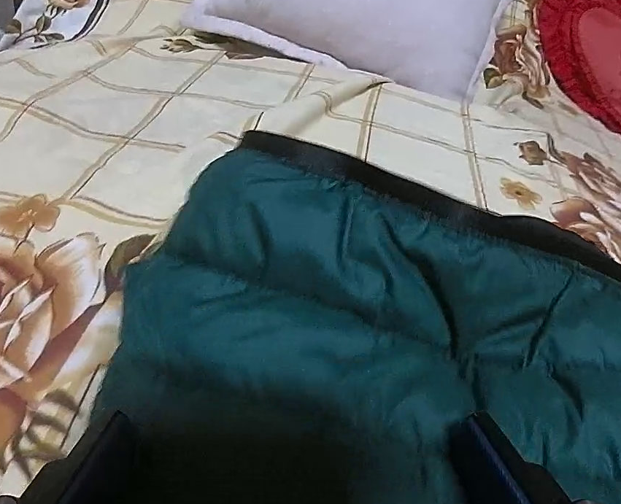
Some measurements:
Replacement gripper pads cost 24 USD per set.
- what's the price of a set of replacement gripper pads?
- A set of replacement gripper pads costs 24 USD.
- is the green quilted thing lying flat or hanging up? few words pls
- lying flat
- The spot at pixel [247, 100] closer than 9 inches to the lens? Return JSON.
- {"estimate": false}
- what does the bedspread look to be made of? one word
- fabric
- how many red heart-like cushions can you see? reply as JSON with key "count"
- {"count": 1}
